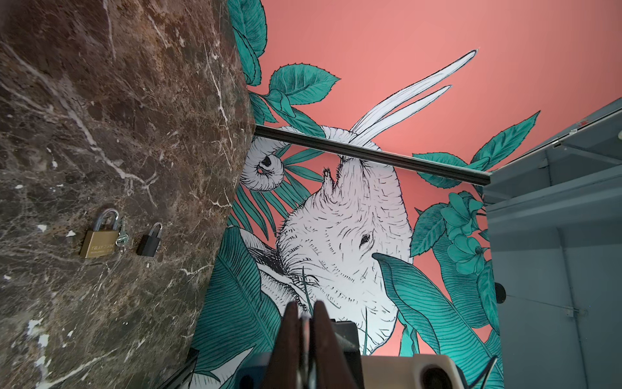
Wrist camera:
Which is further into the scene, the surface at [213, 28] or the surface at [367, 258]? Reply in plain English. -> I think the surface at [367, 258].
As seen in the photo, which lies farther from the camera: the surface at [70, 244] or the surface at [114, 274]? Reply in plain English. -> It would be the surface at [114, 274].
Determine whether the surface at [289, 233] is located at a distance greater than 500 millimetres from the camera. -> yep
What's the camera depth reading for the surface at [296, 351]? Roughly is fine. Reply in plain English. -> Maybe 67 millimetres.
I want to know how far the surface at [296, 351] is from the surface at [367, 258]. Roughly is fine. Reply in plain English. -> Best guess: 761 millimetres.
